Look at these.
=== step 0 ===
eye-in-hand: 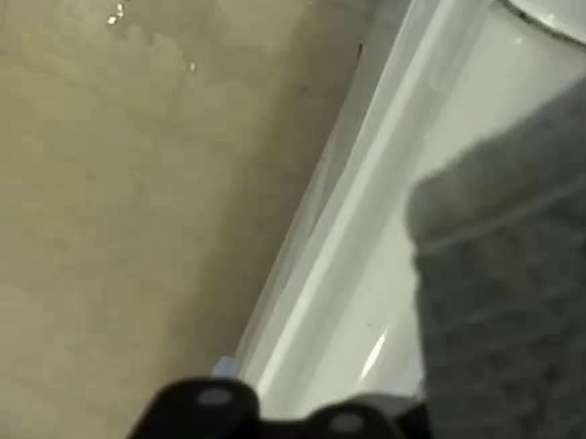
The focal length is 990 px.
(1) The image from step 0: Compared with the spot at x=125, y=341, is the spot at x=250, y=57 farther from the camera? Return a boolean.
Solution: false
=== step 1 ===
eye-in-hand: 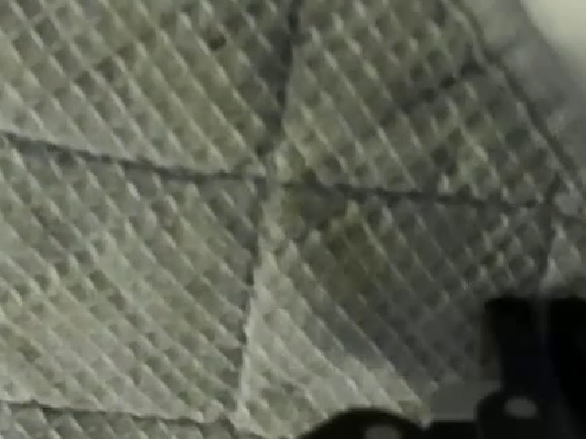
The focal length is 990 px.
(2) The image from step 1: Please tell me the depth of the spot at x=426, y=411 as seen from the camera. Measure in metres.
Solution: 0.18 m
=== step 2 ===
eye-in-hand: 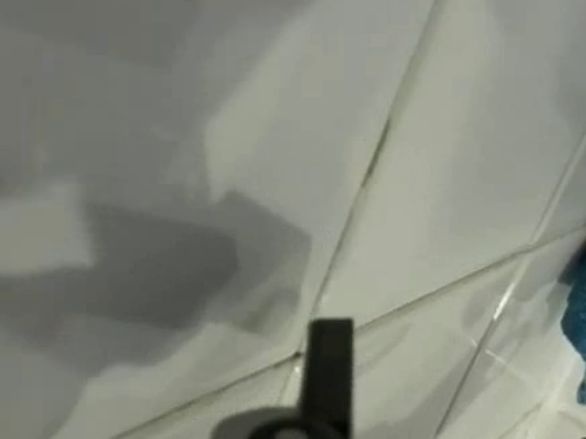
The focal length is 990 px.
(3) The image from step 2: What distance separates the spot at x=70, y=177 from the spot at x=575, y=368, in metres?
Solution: 0.35 m
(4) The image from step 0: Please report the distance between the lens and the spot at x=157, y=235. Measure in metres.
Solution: 1.41 m
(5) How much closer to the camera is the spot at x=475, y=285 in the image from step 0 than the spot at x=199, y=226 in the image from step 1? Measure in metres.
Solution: 0.05 m
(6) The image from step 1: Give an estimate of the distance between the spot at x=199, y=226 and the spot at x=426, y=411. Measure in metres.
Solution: 0.05 m
